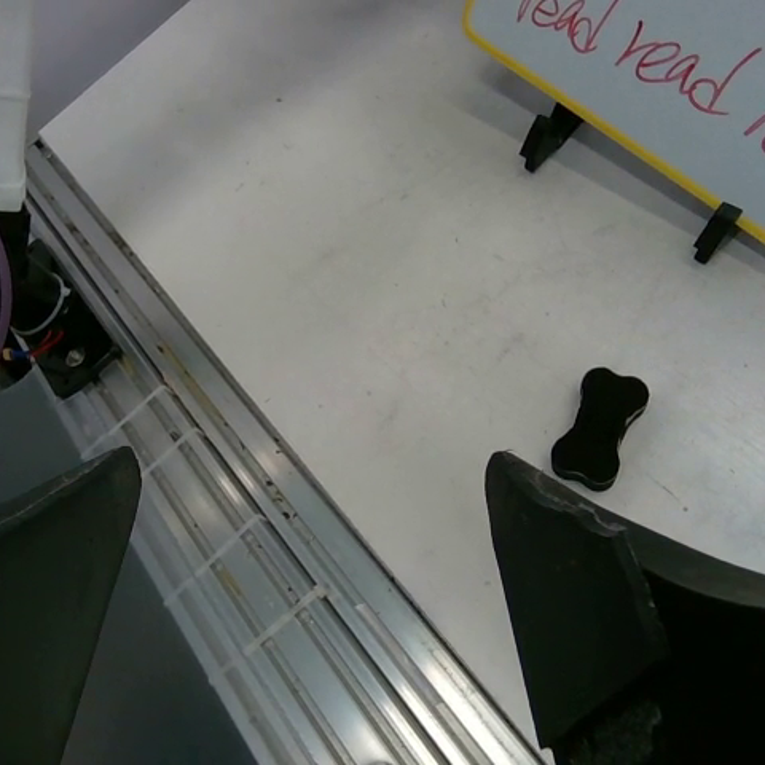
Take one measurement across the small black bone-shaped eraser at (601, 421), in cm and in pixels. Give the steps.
Actual size ≈ 7.1 cm
Opposite edges: (577, 480), (621, 376)
Apparent size = √((621 − 577)² + (480 − 376)²) = 113 px
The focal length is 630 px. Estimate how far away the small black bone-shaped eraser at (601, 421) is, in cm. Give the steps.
Depth = focal length × actual size ÷ apparent size = 630 × 7.1 ÷ 113 = 39.6 cm
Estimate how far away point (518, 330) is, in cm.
43.7
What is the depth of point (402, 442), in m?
0.43
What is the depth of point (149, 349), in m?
0.55
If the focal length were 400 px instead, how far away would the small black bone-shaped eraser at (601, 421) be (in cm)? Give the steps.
Depth = focal length × actual size ÷ apparent size = 400 × 7.1 ÷ 113 = 25.1 cm
